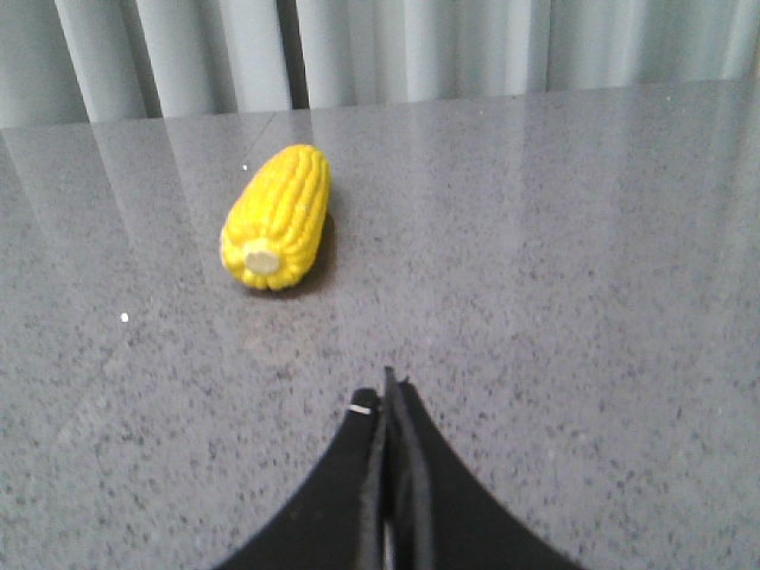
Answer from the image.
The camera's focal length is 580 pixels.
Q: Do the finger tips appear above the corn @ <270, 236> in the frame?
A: no
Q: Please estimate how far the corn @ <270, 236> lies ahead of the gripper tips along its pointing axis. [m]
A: 0.181 m
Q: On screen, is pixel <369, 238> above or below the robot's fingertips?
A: above
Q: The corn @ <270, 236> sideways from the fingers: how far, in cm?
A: left: 5.7 cm
